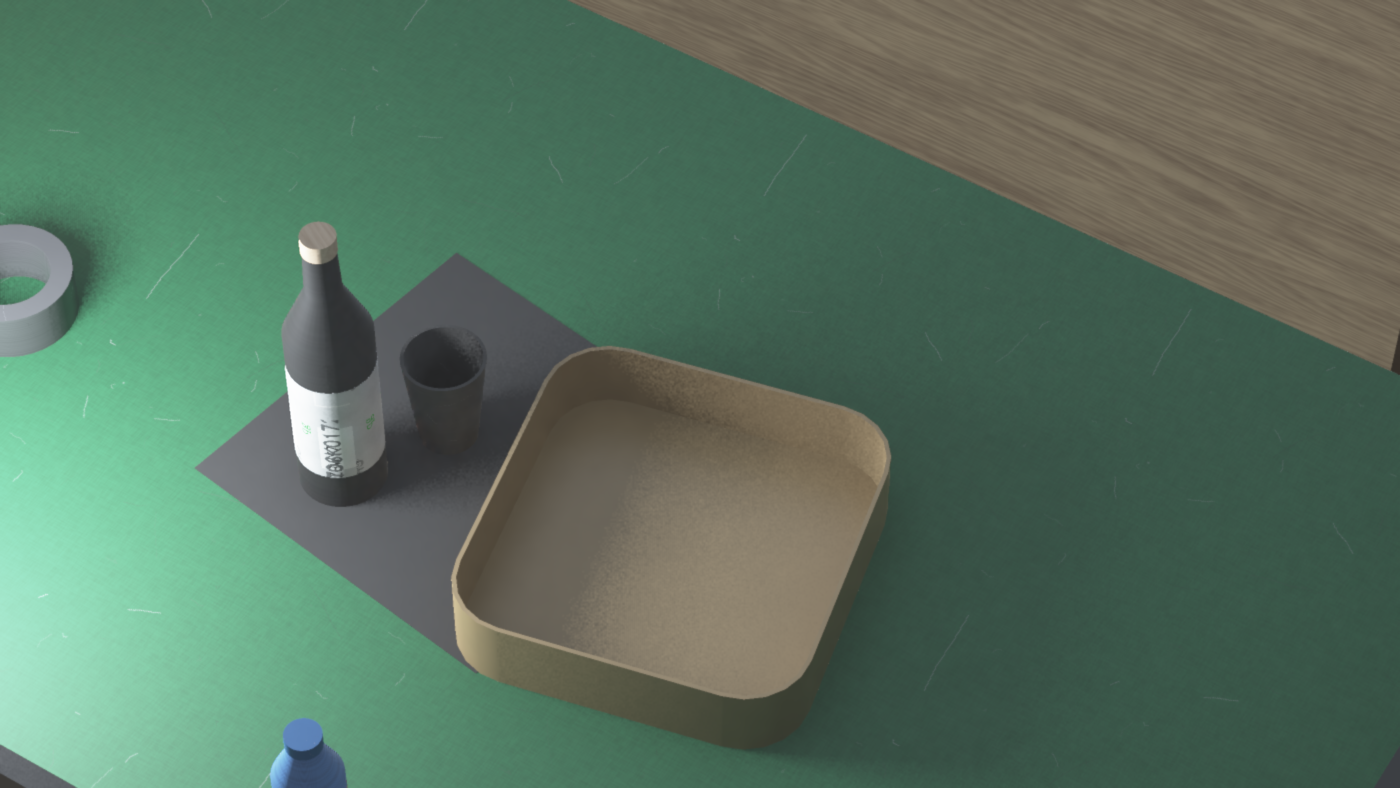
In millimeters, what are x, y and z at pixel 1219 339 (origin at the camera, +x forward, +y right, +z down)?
(3380, 458, -48)

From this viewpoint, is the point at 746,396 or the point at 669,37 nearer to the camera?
the point at 746,396

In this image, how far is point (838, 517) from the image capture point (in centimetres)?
324.7

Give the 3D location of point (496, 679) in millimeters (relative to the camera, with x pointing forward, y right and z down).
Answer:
(3140, -167, 234)

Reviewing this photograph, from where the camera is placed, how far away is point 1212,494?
326.8cm

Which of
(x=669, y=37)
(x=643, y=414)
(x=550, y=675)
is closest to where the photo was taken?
(x=550, y=675)

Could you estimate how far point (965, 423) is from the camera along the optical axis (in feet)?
10.885

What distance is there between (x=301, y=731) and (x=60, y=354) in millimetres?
606

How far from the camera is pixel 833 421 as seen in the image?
10.669ft

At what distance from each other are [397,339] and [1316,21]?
1599mm

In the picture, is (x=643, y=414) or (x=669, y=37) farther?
(x=669, y=37)

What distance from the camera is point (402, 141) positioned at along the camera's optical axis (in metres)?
3.531

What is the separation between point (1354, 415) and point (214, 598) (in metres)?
0.992

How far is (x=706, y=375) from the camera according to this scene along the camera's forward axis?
326.4cm

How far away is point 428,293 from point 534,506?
0.863ft

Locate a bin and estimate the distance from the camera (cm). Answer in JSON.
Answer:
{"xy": [673, 546], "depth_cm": 322.7}

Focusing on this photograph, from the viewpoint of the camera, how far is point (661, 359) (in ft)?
10.730

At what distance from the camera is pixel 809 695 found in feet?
10.184
